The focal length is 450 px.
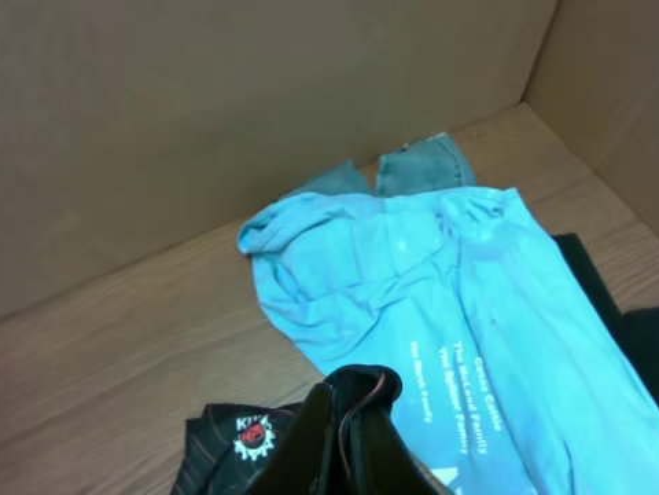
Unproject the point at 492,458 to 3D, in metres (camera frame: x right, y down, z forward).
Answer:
(0.164, 0.213, 0.444)

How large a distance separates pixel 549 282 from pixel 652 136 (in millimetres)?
219

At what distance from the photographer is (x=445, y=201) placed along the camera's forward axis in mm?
581

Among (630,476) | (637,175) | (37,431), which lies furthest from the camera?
(637,175)

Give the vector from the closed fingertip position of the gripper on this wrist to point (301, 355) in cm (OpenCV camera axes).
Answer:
(-3.6, 9.8, 45.4)

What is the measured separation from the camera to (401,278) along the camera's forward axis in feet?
1.71

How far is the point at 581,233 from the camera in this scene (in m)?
0.59

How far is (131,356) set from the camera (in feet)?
1.86

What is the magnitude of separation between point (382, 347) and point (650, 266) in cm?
36.8

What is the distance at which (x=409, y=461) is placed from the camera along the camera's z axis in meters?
0.06

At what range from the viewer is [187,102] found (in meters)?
0.46

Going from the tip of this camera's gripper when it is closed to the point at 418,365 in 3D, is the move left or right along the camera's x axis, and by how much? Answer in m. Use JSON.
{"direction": "right", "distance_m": 0.098}

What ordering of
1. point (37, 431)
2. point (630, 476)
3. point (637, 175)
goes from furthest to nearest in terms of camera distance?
point (637, 175) → point (37, 431) → point (630, 476)

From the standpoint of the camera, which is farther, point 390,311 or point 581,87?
point 581,87

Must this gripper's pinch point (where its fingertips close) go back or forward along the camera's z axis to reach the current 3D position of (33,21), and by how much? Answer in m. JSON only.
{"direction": "forward", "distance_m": 0.246}

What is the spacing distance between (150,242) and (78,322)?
0.14 m

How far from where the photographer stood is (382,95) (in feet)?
1.87

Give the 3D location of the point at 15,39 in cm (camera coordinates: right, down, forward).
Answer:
(-24.2, -16.1, 34.6)

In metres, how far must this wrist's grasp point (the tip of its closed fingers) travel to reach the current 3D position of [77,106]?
0.43

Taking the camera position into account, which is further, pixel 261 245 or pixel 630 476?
pixel 261 245

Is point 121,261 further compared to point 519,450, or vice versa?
point 121,261

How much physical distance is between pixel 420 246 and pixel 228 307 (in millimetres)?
260

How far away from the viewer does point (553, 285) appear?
0.54 metres

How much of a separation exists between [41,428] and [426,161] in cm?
59.8

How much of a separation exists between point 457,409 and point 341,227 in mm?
242

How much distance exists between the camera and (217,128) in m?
0.50

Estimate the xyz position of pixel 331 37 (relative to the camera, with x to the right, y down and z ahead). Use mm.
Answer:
(2, -222, 469)
